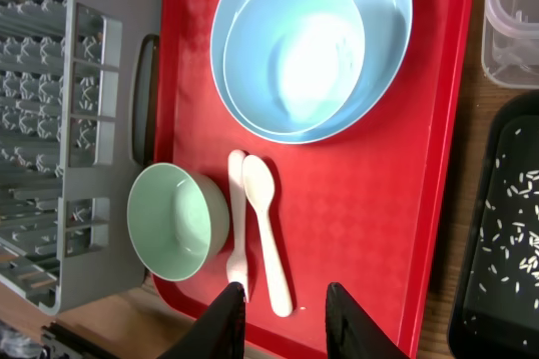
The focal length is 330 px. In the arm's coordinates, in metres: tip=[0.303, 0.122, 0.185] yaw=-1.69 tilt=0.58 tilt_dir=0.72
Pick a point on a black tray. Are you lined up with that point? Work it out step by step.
Black tray: at (495, 320)
Going straight down, the gripper lands at: (388, 210)
Gap right in the picture ≈ 0.078 m
Gap up in the picture ≈ -0.076 m
Picture right, in the arm's axes = (cos(yaw), sin(yaw)) = (cos(-1.69), sin(-1.69)) = (-0.119, -0.993)
Picture up, in the arm's axes = (-sin(yaw), cos(yaw)) = (0.993, -0.119)
Move = gap right × picture right + gap up × picture up = 0.078 × (-0.119, -0.993) + (-0.076) × (0.993, -0.119) = (-0.085, -0.068) m
Target = tip + move = (0.303, 0.122) + (-0.085, -0.068) = (0.218, 0.054) m
Length of the move = √((-0.085)² + (-0.068)²) = 0.109 m
Lined up (within 0.02 m)? 0.109 ≥ 0.02, so no
